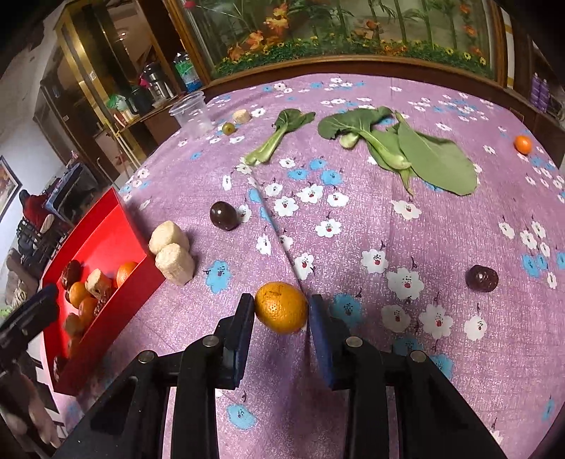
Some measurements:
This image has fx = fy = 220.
Question: If objects were handed over in order from the top of the image to the bottom, which of the orange at (281, 307) or the dark plum would be handed over first?
1: the orange
2: the dark plum
Answer: 2

Question: Would someone who claims the box at (106, 226) lies right of the image centre be mistaken?
1: no
2: yes
Answer: 2

Question: If both were identical tools, which would look smaller to this wrist camera, the dark plum or the green fruit at (229, 128)?
1: the dark plum
2: the green fruit
Answer: 2

Question: If the true camera distance of the dark plum were mistakenly recorded as the distance of the orange at (281, 307), would the recorded value for the orange at (281, 307) be too low or too high?
1: too high
2: too low
Answer: 1

Question: With y measured upward from the image's bottom edge, which of the dark plum or the green fruit at (229, 128) comes first when sorting by y descending?
1: the green fruit
2: the dark plum
Answer: 1

